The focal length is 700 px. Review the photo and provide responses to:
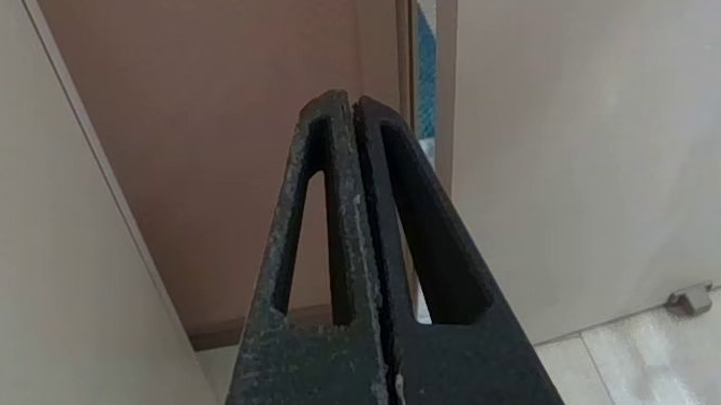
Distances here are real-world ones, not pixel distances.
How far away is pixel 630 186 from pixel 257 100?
37.9cm

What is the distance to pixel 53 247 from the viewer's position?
42.6cm

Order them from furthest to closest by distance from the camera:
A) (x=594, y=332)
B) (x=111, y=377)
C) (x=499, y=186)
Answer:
(x=594, y=332) → (x=499, y=186) → (x=111, y=377)

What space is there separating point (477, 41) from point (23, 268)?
1.163 ft

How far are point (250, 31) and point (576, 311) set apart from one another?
499 mm

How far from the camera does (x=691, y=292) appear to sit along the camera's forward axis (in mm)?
888

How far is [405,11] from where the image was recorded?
23.82 inches

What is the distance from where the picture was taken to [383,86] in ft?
2.23

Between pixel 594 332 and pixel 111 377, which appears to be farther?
pixel 594 332

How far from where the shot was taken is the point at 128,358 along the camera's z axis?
1.743 feet

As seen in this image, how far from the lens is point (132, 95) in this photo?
0.68m

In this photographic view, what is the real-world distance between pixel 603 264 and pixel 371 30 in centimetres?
37.4

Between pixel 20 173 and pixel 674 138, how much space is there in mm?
556

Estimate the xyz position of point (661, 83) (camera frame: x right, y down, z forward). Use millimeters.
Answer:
(250, -101, 606)

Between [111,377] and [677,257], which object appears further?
[677,257]

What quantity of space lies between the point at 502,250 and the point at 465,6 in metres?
0.30

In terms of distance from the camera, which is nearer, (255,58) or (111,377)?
(111,377)

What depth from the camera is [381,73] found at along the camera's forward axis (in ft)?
2.18

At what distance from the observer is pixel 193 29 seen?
2.106ft

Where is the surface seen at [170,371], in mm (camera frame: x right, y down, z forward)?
(-176, 154, 642)

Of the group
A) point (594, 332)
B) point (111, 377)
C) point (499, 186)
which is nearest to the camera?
point (111, 377)

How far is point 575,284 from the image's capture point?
81.1cm

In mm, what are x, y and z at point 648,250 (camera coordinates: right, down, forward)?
(309, 50, 800)
